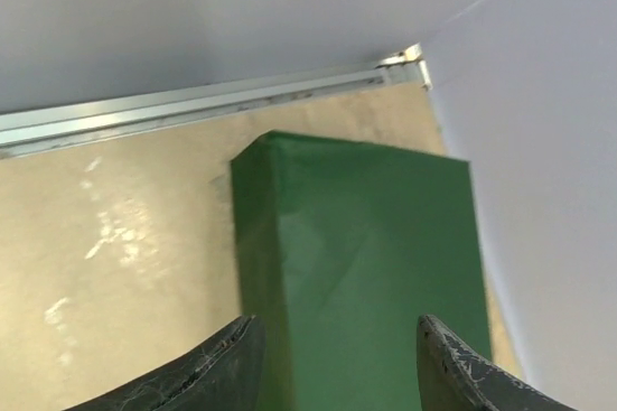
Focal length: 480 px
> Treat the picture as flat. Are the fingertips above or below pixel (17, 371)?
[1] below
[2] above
2
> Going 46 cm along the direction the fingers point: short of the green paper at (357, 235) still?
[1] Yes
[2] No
2
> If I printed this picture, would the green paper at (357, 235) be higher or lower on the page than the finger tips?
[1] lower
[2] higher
2
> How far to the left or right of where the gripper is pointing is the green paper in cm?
Right by 0.3 cm.
